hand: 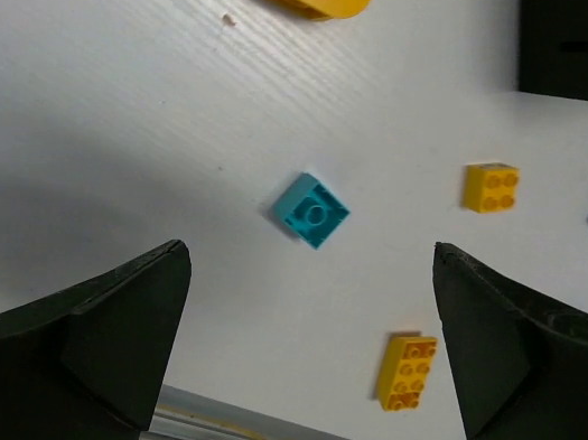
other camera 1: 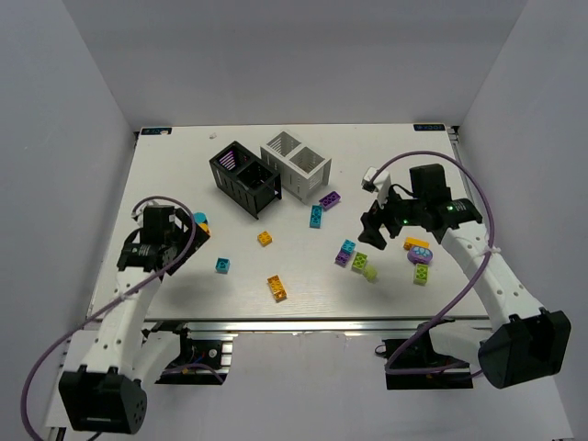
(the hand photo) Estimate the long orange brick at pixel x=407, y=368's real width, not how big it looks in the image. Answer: around 3.7 centimetres
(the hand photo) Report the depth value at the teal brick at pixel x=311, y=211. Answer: around 26.4 centimetres
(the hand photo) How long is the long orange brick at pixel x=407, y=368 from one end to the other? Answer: around 6.6 centimetres
